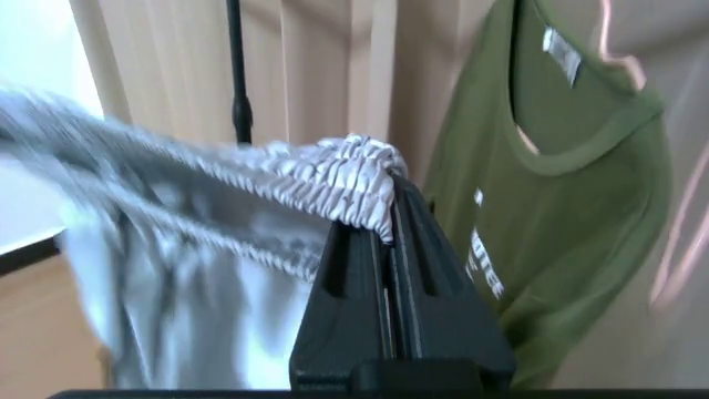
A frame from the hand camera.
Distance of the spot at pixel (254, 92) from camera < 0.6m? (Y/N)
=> N
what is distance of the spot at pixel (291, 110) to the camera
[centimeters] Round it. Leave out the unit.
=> 73
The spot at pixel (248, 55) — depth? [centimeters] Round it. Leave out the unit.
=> 69
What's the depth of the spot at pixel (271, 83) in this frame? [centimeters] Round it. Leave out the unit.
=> 72
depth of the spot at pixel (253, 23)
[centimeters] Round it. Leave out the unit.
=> 66
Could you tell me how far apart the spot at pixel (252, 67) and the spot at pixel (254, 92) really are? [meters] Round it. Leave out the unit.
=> 0.05
